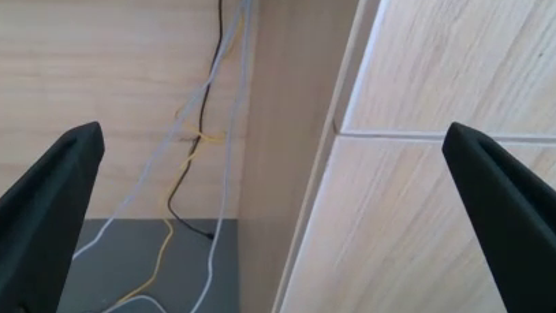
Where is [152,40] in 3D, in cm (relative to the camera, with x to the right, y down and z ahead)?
(-21.9, -20.1, 80.1)

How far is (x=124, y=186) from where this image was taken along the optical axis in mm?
1075

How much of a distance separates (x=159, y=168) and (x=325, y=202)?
73.5 cm

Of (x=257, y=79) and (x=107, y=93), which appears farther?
(x=107, y=93)

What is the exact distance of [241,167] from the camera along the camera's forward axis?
3.427 ft

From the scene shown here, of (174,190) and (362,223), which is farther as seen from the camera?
(174,190)

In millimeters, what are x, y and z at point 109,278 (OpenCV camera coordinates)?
(-387, 282, 1054)

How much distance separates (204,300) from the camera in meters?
1.048

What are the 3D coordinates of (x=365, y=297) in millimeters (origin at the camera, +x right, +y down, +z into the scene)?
(93, 151, 506)

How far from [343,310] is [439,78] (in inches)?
12.94

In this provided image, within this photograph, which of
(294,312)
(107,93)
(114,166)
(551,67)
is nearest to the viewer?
(551,67)

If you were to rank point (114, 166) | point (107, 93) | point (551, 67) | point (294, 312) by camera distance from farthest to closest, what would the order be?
point (114, 166)
point (107, 93)
point (294, 312)
point (551, 67)

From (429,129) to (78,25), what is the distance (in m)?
0.663

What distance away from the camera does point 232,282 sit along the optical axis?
108.2 centimetres

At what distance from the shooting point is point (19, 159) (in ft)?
3.241

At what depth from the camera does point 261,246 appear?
677mm

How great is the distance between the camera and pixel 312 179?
37.0 cm

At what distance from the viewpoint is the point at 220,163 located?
40.82 inches

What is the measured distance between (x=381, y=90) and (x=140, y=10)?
590mm

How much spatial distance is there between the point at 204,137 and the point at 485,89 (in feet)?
2.424

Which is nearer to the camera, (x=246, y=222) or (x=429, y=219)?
(x=429, y=219)

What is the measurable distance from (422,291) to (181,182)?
69.4 cm

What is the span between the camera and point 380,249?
1.418 feet
